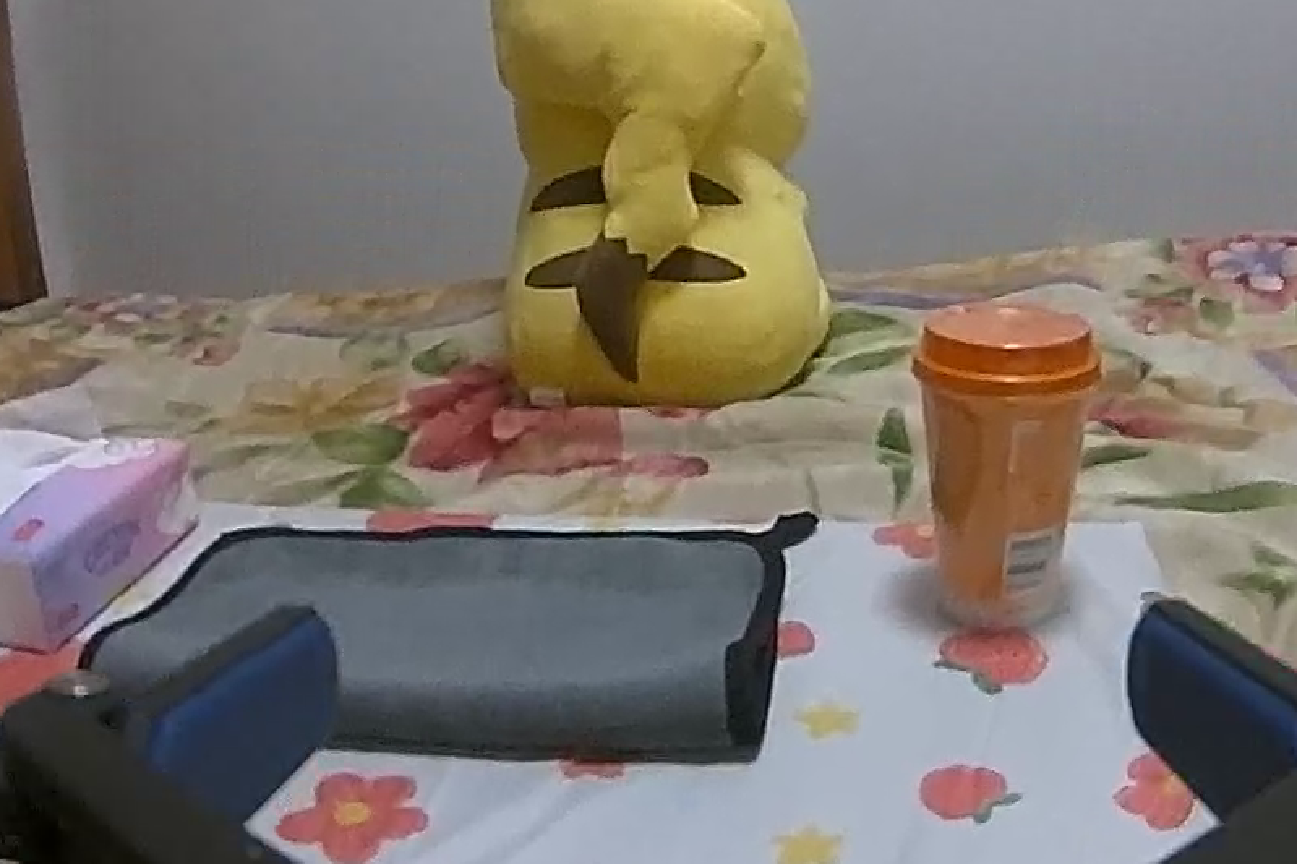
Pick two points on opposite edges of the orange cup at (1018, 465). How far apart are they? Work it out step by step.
True span ≈ 6.5 cm
Opposite edges: (929, 465), (1077, 465)
Span in pixels = 1077 - 929 = 148 px
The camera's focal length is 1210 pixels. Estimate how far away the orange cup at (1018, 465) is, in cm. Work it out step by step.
Depth = focal length · true span / span in pixels = 1210 · 6.5 / 148 = 53.1 cm
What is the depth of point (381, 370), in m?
0.999
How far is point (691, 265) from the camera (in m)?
0.844
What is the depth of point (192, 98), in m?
1.902
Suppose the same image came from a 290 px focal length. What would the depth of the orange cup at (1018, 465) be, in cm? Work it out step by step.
Depth = focal length · true span / span in pixels = 290 · 6.5 / 148 = 12.7 cm
